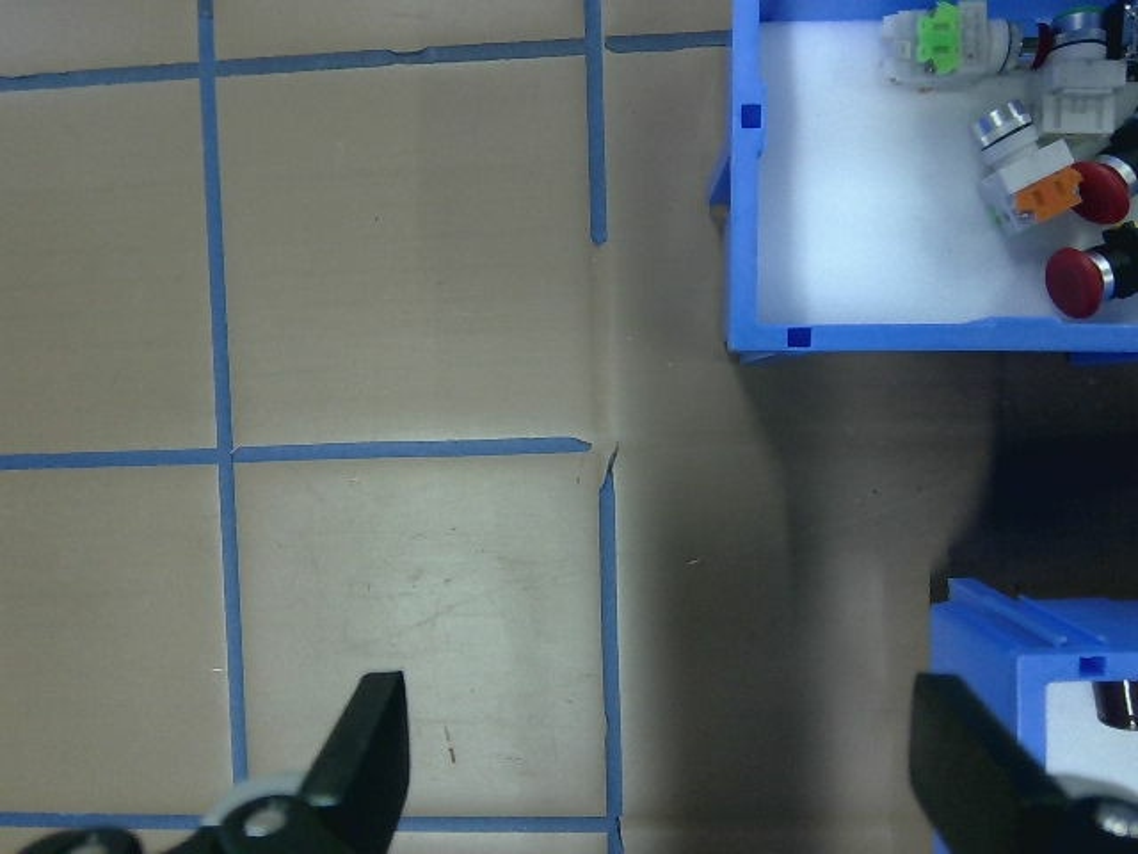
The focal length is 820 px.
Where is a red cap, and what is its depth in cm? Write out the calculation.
Pixel: (1076, 289)
Edges: (1051, 259), (1099, 307)
Size in pixels = sqrt((1099 - 1051)^2 + (307 - 259)^2) = 68 px
True size ≈ 3.5 cm
Distance from the camera = focal length * true size / size in pixels = 820 * 3.5 / 68 = 42.2 cm
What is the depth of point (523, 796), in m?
0.516
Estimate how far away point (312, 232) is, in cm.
51.1
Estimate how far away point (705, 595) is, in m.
0.502
